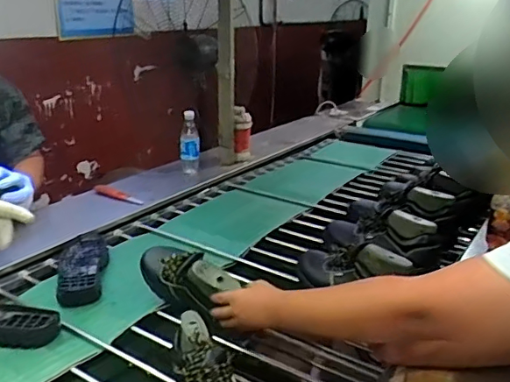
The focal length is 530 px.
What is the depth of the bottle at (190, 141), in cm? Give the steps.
Opposite edges: (190, 109), (190, 174)
Physical span ≈ 21.7 cm
Span in pixels = 174 − 109 = 65 px
Distance = focal length × physical span ÷ span in pixels = 530 × 21.7 ÷ 65 = 176.9 cm
